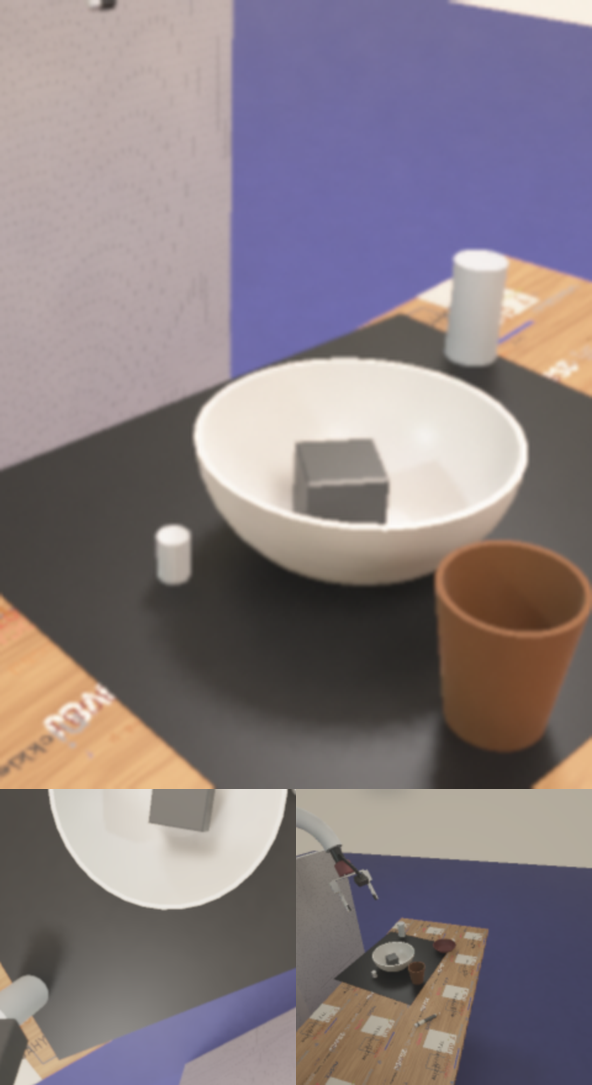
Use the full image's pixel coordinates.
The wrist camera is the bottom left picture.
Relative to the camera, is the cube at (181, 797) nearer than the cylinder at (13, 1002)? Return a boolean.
True
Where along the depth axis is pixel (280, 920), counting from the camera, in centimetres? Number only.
39.3
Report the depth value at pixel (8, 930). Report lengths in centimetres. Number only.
46.8
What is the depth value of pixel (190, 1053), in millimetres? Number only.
1162
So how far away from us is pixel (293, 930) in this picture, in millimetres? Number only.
392
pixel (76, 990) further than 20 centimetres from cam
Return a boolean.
True
